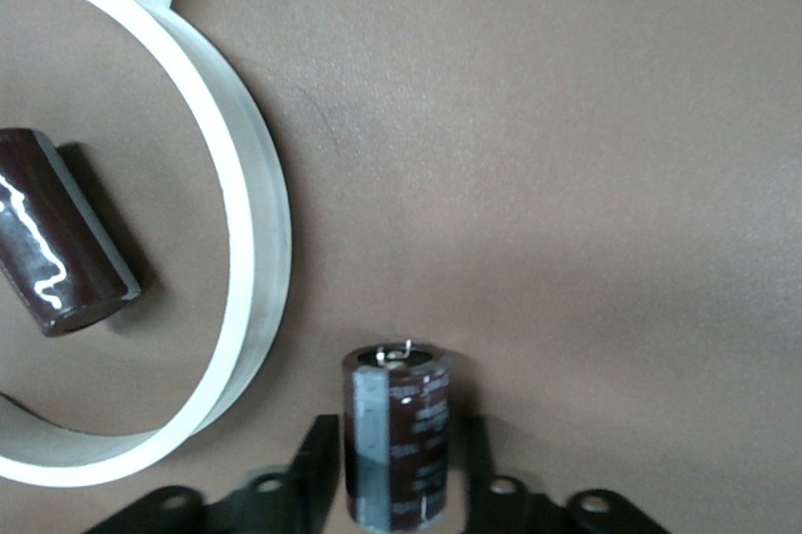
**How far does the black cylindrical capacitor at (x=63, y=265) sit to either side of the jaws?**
left by 10.1cm

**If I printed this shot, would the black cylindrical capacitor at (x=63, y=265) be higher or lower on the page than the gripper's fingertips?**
higher

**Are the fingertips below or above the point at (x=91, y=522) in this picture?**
above

